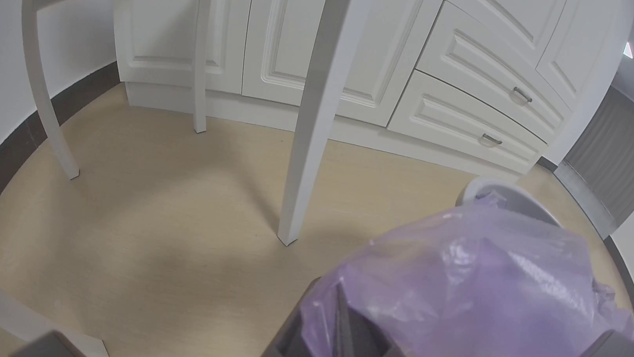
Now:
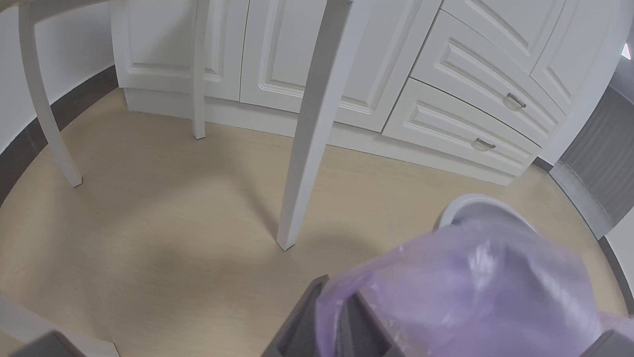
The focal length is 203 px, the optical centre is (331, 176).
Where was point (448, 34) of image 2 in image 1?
[454, 26]
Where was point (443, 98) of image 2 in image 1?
[449, 91]
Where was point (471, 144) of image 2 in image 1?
[478, 140]
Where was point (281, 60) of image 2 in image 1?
[284, 51]
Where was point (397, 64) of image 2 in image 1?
[402, 56]
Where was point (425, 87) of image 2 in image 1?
[431, 80]
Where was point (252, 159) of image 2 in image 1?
[254, 152]
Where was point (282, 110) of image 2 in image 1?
[284, 103]
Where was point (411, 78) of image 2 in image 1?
[417, 70]
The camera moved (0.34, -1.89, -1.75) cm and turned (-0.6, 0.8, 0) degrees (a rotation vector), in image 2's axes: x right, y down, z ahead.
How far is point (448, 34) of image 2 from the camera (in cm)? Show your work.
In image 1: (454, 26)
Lens distortion: too large to triangulate
Depth ≈ 38.2 cm
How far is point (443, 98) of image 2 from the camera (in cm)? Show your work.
In image 1: (449, 91)
Lens distortion: too large to triangulate
Depth ≈ 50.2 cm
